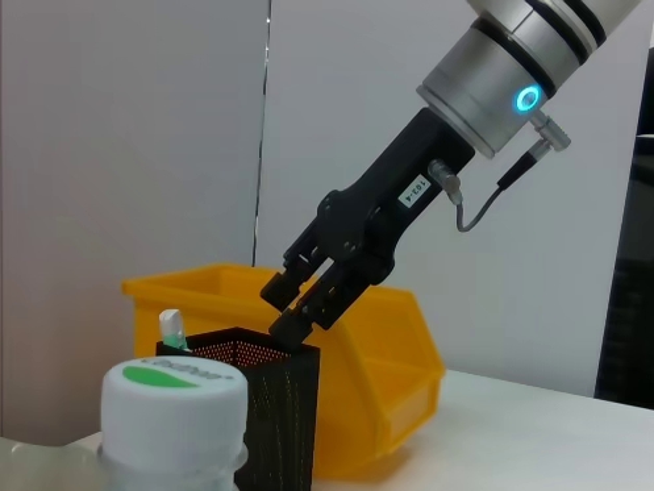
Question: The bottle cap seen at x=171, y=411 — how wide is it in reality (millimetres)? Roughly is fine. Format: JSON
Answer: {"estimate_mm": 30}

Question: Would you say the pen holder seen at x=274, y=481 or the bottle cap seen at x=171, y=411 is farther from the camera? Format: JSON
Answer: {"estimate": "pen holder"}

